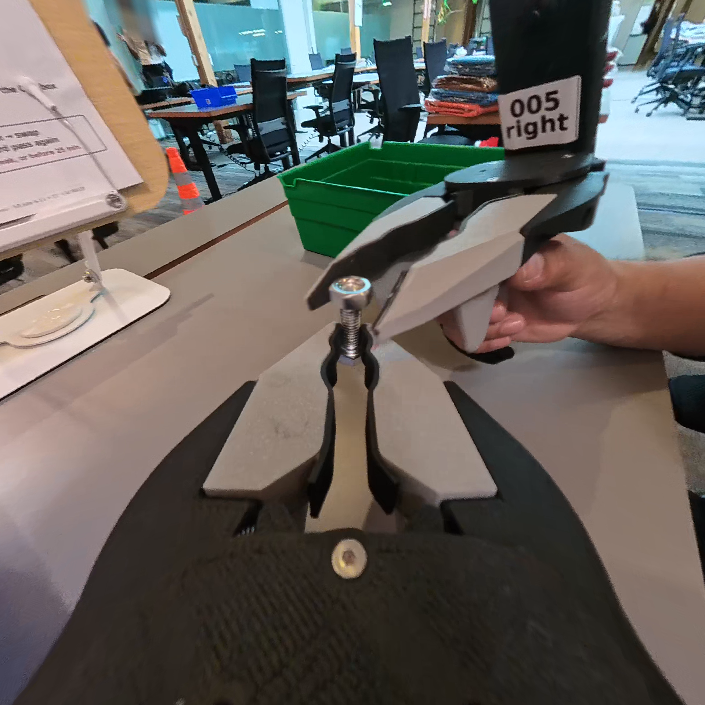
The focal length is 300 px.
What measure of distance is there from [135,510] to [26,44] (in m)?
0.384

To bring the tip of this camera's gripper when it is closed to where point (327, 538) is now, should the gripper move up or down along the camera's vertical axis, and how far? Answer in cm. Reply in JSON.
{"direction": "down", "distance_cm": 4.8}

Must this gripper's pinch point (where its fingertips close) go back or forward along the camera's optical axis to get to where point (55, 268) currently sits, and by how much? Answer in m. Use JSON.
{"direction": "forward", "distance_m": 2.081}

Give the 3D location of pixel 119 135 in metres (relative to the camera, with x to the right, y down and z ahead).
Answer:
(-0.222, -0.207, 0.281)

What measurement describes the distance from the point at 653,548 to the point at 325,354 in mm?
213

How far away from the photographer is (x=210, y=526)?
58 millimetres

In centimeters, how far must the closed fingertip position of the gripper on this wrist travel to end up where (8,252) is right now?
29.7

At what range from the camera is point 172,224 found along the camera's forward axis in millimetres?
570

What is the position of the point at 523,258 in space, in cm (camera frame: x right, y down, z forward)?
(6.7, -3.7, 11.5)

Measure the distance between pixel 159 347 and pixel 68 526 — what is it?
6.79 inches

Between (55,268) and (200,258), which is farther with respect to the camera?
(55,268)

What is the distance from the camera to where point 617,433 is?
210 mm

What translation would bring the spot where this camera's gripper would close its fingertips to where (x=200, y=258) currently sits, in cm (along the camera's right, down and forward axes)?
(-23.4, -13.1, 30.5)

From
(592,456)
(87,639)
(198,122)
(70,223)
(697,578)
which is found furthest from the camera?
(198,122)

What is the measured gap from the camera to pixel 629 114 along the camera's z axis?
4335 mm

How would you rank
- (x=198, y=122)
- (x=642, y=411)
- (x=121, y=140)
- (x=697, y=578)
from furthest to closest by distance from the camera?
(x=198, y=122) → (x=121, y=140) → (x=642, y=411) → (x=697, y=578)

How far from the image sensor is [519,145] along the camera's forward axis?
174 millimetres

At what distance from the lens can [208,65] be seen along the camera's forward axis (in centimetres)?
464.7

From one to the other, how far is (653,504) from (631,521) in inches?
0.82

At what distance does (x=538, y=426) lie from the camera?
0.219 meters

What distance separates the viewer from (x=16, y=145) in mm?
234

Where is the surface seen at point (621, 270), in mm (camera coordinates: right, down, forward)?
(178, -55, 196)

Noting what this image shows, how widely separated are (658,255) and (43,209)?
102.30 inches

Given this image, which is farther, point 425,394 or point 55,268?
point 55,268

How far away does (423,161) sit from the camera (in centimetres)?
45.7

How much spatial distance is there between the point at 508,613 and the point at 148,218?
375.5cm

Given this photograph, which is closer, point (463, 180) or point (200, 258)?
point (463, 180)
